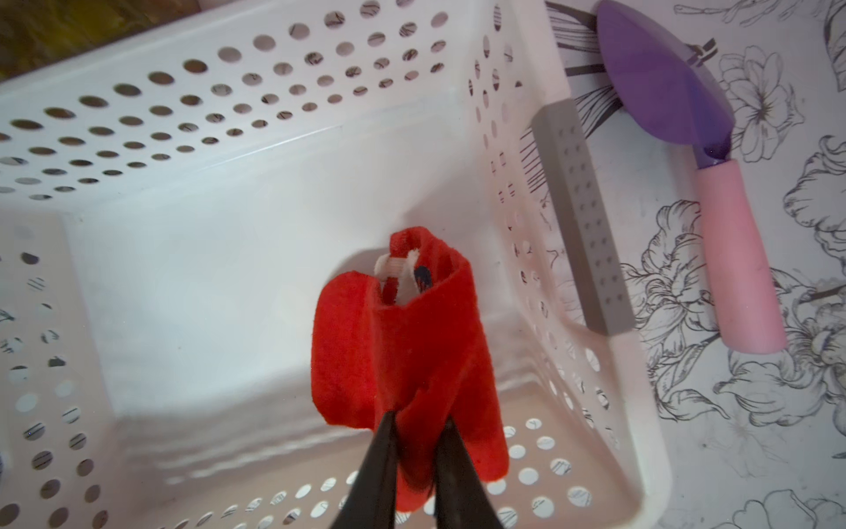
To turn away from the pink handle, should the wrist camera pan left or right?
left

If I rotate the picture 270 degrees clockwise, is the gripper above or below the pink handle?
below

